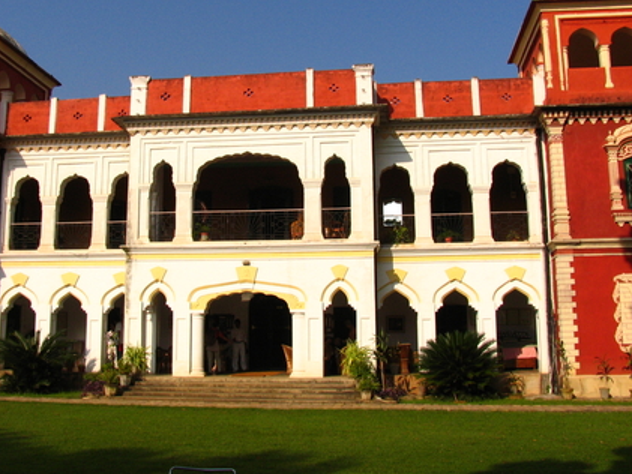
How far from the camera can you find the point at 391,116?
18584mm

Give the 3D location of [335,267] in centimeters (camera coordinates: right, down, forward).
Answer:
(44, 70, 1699)

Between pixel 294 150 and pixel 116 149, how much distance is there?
16.4ft

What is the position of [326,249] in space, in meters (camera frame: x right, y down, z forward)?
(0.24, 0.29, 17.04)

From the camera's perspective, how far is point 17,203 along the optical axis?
19886mm

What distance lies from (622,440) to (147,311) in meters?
10.8

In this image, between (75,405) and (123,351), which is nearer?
(75,405)

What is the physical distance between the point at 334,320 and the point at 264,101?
610cm

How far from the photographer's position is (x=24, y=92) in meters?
20.9

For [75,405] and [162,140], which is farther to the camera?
[162,140]

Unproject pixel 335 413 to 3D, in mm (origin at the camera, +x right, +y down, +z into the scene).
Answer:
(351, 3243, 13713)

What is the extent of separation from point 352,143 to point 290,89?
84.6 inches

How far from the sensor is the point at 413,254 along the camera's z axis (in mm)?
17856

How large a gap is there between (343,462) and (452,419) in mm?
4477

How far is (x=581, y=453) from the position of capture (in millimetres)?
9425

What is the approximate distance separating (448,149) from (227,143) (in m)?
5.48

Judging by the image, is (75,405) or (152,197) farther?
(152,197)

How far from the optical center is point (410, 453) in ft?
30.5

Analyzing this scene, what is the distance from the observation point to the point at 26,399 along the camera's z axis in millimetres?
15496

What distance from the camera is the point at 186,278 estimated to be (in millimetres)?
17300

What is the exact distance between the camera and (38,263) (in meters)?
18.8
